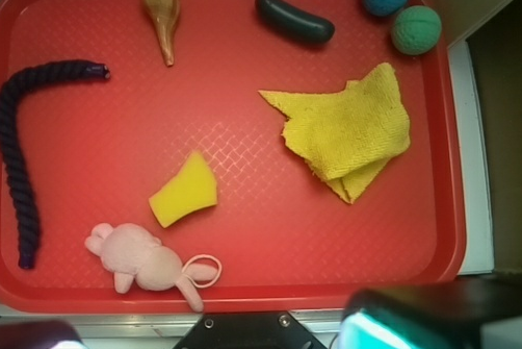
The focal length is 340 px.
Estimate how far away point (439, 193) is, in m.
0.298
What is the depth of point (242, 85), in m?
0.300
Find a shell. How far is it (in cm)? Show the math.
Position in the image: (161, 11)
Edges: (151, 20), (179, 11)
Span in pixels = sqrt((179 - 151)**2 + (20 - 11)**2) = 29 px
Physical span ~ 2.5 cm
Depth = focal length * physical span / span in pixels = 340 * 2.5 / 29 = 29.3 cm
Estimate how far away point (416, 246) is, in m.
0.297
